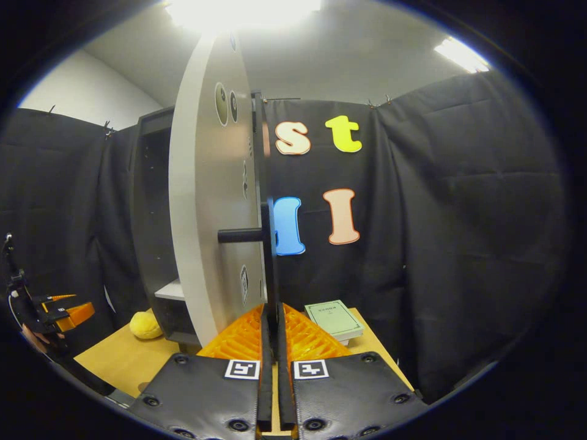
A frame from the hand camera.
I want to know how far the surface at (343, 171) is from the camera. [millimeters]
approx. 796 mm
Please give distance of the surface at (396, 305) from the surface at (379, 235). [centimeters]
approx. 42.1 cm
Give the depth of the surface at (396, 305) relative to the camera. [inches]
approx. 31.1 in
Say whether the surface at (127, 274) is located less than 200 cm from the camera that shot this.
yes
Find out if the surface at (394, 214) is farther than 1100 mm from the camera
no
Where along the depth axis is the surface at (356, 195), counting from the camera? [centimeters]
approx. 80.9 cm
